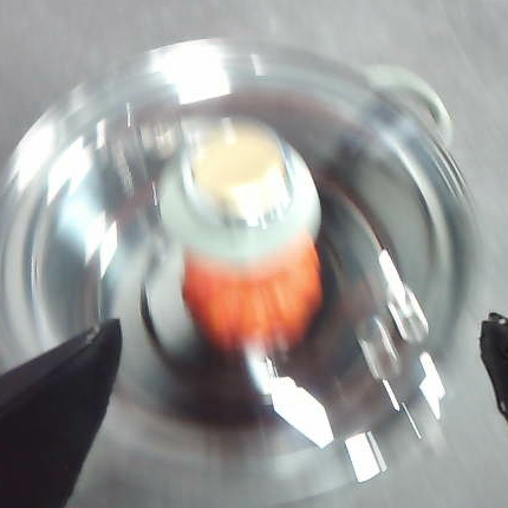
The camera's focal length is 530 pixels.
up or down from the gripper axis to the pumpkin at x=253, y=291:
Down.
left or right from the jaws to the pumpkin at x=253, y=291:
Left.
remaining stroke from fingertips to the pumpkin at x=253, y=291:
12.5cm.
